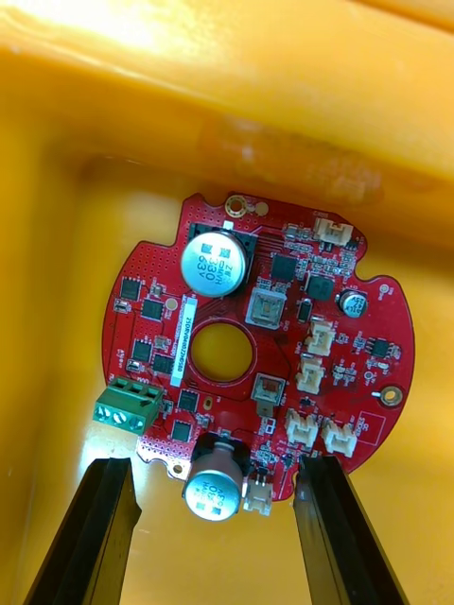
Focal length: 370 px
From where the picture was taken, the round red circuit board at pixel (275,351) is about 0.108 meters away.
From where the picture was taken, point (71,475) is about 0.128 meters away.
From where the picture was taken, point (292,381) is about 0.109 meters away.
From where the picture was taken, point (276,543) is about 0.134 meters away.
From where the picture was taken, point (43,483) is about 0.128 meters away.
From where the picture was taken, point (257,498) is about 0.110 meters away.
